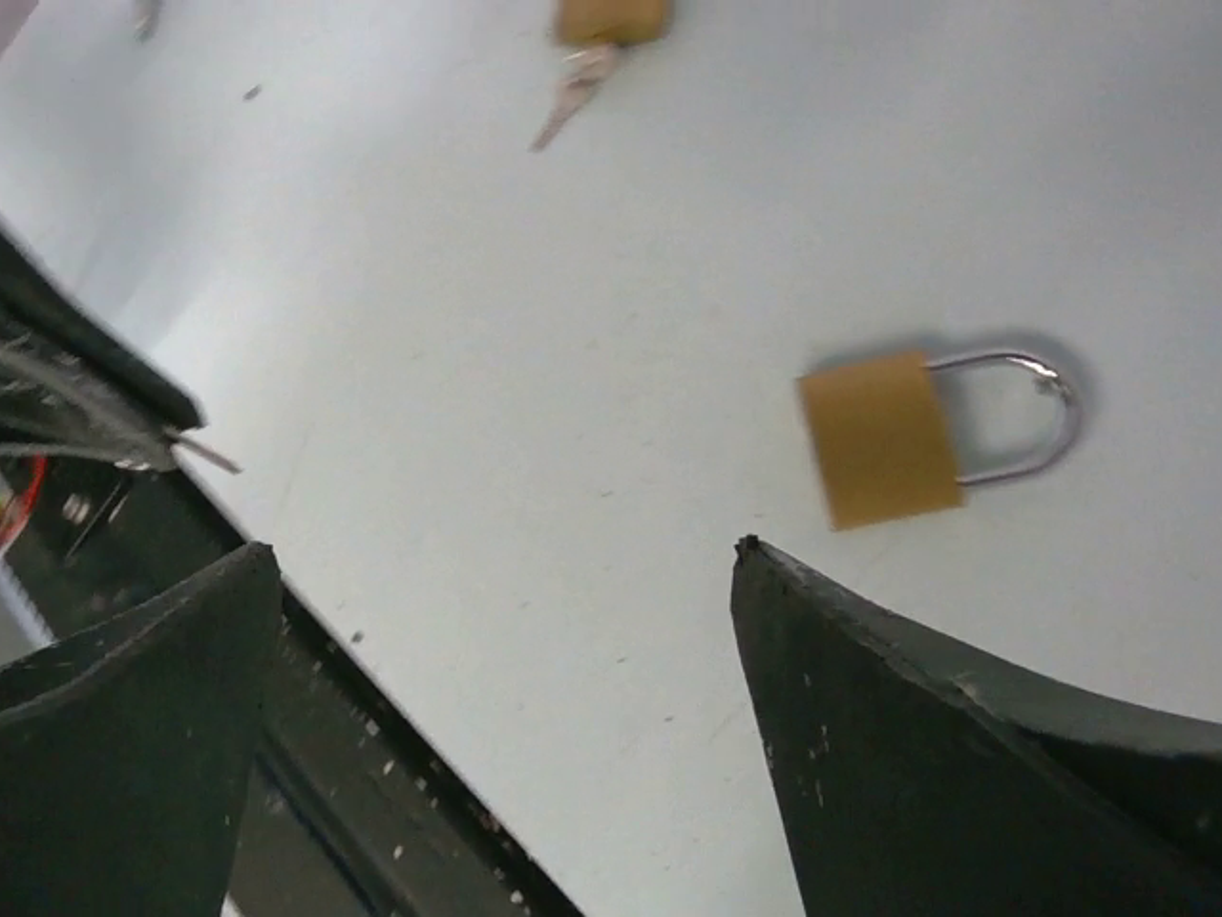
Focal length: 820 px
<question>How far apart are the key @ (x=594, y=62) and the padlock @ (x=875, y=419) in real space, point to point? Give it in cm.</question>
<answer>23.0cm.</answer>
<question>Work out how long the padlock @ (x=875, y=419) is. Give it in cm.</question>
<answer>10.2cm.</answer>
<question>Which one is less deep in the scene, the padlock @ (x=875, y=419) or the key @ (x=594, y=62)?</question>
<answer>The padlock.</answer>
